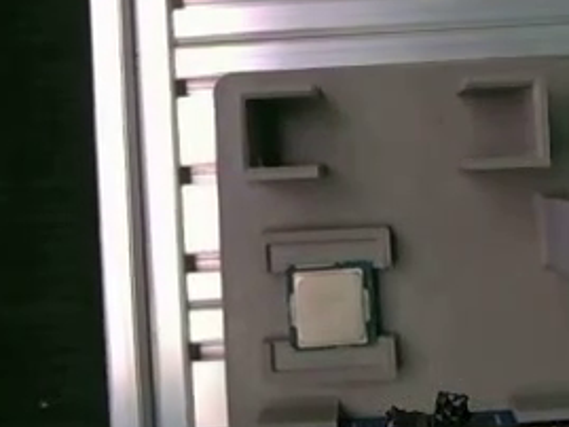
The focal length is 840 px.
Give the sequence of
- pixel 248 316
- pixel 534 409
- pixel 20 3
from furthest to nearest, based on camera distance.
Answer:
pixel 20 3
pixel 248 316
pixel 534 409

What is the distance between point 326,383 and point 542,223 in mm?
119

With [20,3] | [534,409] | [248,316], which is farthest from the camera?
[20,3]

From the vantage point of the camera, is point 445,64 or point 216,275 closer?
point 445,64

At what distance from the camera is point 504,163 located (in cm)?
32.8

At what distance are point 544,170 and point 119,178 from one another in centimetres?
19.2

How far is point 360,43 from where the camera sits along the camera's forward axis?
37.7 cm

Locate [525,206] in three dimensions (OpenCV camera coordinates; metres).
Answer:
(0.108, -0.003, 0.368)

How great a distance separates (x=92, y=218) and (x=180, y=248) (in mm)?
908

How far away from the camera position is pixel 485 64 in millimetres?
368

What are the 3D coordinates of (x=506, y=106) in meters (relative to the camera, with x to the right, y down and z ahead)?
(0.099, -0.047, 0.362)

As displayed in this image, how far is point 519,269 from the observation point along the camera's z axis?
1.215ft

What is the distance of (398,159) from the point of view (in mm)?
372

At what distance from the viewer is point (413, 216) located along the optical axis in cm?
37.3

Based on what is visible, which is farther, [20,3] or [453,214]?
[20,3]

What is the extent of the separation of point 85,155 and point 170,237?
0.909 m

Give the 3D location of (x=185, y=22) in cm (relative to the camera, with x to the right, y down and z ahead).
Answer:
(-4.5, -8.8, 38.4)

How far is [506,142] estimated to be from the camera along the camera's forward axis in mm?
364

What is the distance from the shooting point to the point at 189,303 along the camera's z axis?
1.299ft

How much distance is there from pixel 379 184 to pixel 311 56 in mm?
67

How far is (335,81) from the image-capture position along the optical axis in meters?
0.373

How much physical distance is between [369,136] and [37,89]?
986mm
